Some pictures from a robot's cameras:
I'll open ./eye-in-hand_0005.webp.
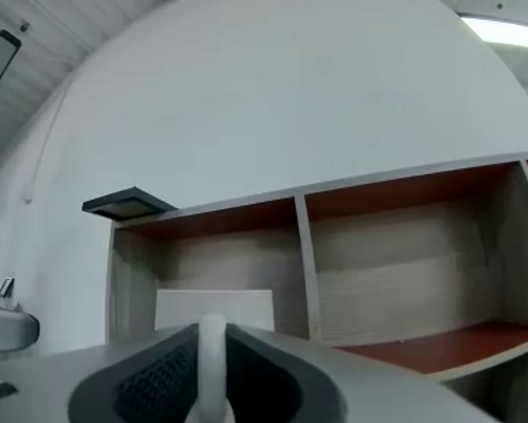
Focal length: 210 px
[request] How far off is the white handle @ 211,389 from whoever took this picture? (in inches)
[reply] It's about 3.5 inches away.
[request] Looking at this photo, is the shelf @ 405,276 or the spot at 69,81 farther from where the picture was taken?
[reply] The spot at 69,81.
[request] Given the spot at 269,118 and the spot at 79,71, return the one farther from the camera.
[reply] The spot at 79,71.
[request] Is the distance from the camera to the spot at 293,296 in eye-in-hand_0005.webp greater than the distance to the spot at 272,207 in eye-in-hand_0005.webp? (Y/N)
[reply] Y
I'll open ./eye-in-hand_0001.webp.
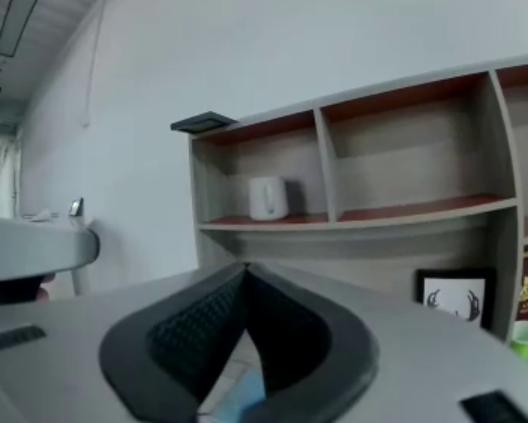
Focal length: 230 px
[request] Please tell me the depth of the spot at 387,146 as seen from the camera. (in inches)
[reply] 16.7 inches from the camera.
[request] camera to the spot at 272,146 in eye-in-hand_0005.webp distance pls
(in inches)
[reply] It's about 17.0 inches away.
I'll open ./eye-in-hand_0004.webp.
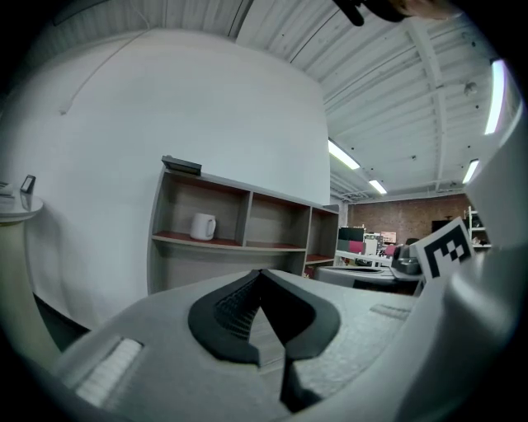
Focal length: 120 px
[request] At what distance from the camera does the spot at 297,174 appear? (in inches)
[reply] 28.4 inches.
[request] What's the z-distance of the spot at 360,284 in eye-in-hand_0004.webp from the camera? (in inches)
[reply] Close to 3.8 inches.
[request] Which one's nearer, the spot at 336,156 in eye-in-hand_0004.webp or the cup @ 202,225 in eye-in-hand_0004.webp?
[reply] The cup @ 202,225 in eye-in-hand_0004.webp sits closer.
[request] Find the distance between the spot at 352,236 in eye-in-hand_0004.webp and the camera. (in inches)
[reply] Around 89.4 inches.
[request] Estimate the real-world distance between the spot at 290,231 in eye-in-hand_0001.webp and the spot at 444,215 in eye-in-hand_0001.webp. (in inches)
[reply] Just about 13.0 inches.
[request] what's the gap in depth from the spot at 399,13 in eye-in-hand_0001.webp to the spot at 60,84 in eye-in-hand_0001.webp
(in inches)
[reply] It's 41.0 inches deeper.
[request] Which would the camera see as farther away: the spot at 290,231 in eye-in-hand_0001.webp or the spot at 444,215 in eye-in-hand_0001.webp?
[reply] The spot at 290,231 in eye-in-hand_0001.webp is further.
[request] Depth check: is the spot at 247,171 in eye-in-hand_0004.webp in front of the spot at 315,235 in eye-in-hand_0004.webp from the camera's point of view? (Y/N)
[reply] Y
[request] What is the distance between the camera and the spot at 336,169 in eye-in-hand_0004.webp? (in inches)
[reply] The spot at 336,169 in eye-in-hand_0004.webp sits about 122.7 inches away.
